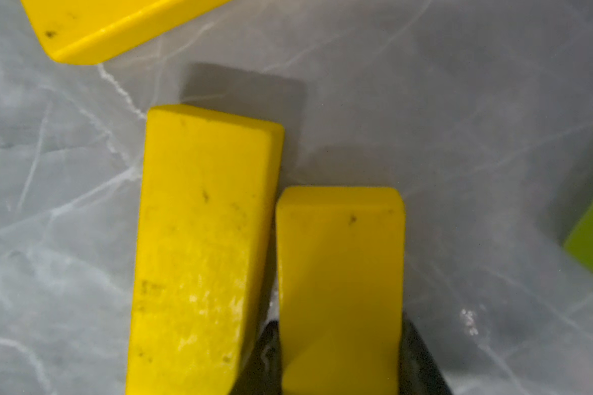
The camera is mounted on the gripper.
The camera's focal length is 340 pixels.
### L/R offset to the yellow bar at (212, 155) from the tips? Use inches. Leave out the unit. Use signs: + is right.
-1.1

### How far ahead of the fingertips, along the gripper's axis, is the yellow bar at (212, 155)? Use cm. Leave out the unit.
0.6

